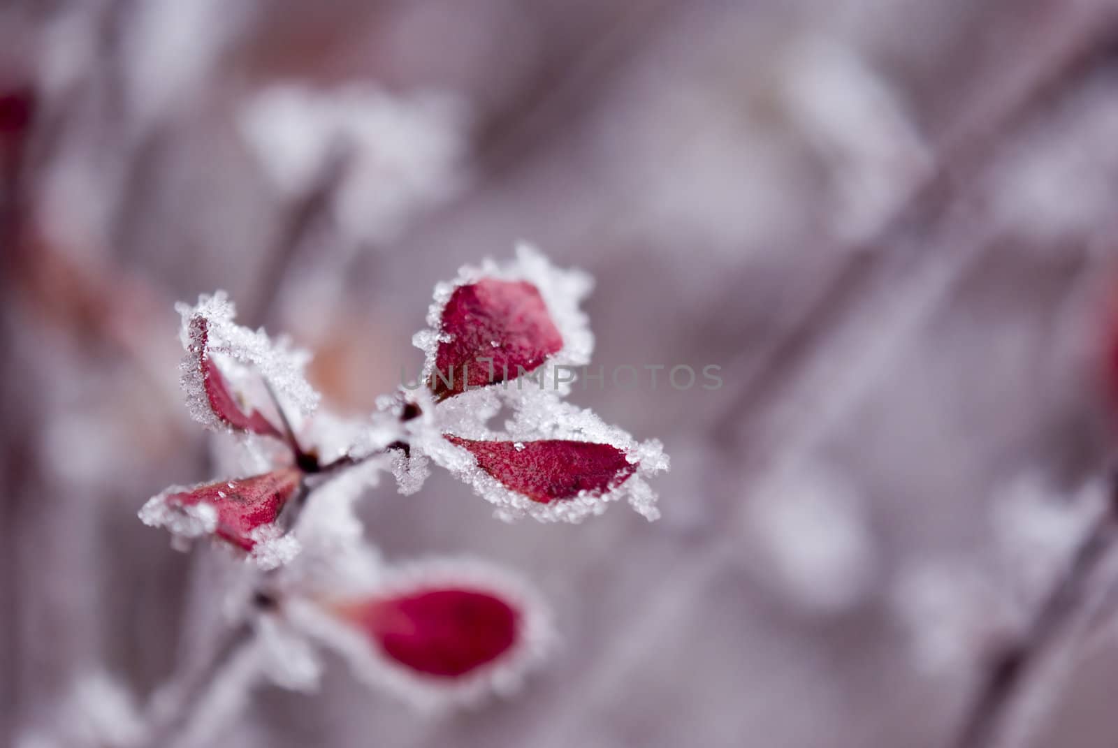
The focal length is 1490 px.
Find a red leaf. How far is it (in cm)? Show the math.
Position in the image: (550, 467)
Edge pixels: (447, 438), (631, 474)
Size in pixels = √((631 - 447)² + (474 - 438)²) = 187 px
True size ≈ 1.4 cm
Distance from the camera = focal length · true size / size in pixels = 1490 · 1.4 / 187 = 11.2 cm
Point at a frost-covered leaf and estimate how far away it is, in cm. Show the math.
Position in the image: (439, 631)
Edge pixels: (305, 624), (550, 631)
Size in pixels = √((550 - 305)² + (631 - 624)²) = 245 px
True size ≈ 2.2 cm
Distance from the camera = focal length · true size / size in pixels = 1490 · 2.2 / 245 = 13.4 cm
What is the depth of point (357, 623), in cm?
13.1
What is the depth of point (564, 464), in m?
0.107
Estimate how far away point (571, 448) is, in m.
0.107
